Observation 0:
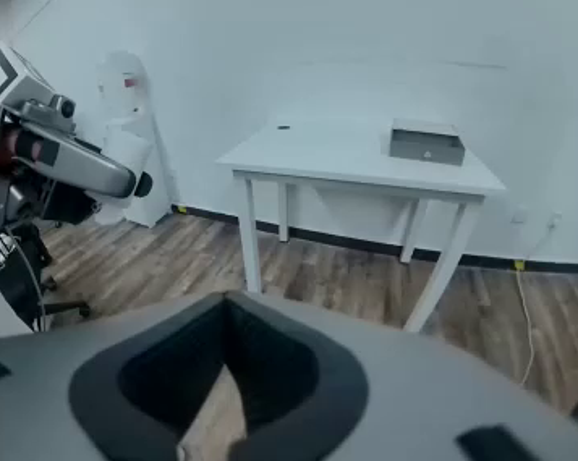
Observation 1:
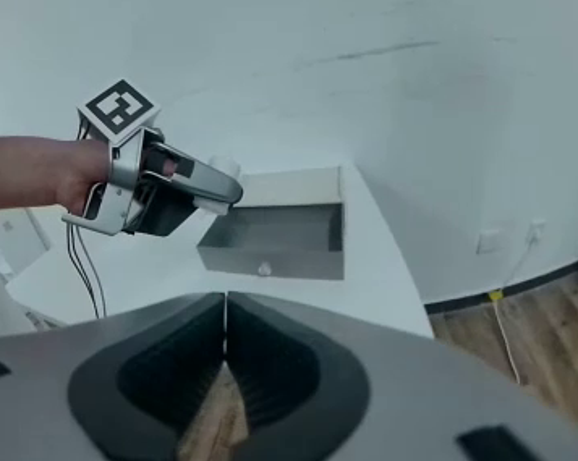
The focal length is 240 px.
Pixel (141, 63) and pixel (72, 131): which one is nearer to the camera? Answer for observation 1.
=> pixel (141, 63)
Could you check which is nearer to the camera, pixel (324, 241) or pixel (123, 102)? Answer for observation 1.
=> pixel (123, 102)
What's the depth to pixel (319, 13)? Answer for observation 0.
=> about 74.2cm
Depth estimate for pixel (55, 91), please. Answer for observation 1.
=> about 51.0cm
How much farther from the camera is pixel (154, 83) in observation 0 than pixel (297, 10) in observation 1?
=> 58.5cm
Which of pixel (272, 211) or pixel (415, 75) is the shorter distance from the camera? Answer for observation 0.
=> pixel (415, 75)
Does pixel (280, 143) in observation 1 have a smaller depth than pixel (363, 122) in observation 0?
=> yes
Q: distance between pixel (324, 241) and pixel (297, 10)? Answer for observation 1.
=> about 54.8cm
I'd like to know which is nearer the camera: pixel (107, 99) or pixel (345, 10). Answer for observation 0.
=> pixel (345, 10)
